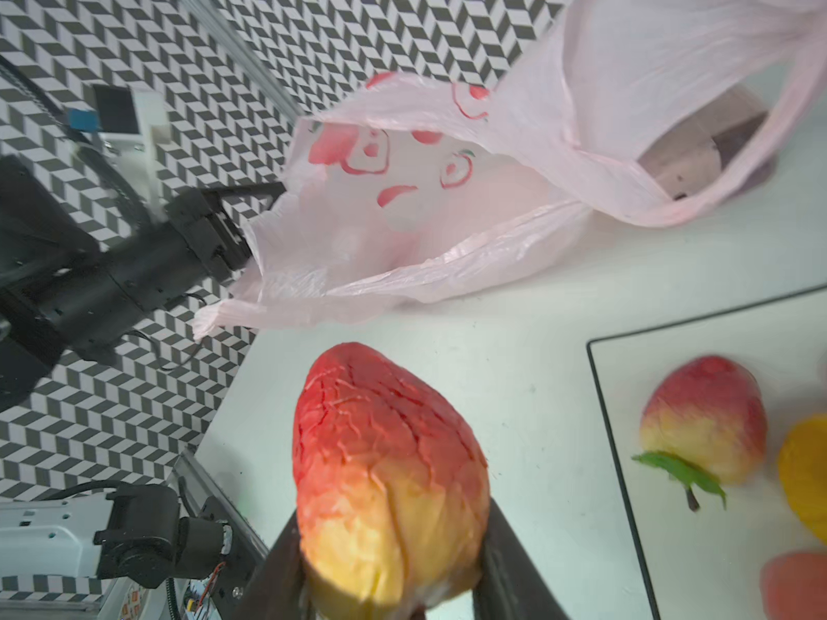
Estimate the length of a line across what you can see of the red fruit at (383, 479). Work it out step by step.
Physical size ~ 4.3 cm
Edges: (297, 487), (486, 471)
Size in pixels = sqrt((486 - 297)**2 + (487 - 471)**2) = 190 px
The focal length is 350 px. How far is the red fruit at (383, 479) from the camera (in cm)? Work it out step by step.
Depth = focal length * physical size / size in pixels = 350 * 4.3 / 190 = 7.9 cm
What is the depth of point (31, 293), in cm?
24.7
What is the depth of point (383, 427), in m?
0.077
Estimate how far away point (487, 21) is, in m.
0.493
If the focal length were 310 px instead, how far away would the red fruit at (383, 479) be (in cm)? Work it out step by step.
Depth = focal length * physical size / size in pixels = 310 * 4.3 / 190 = 7.0 cm
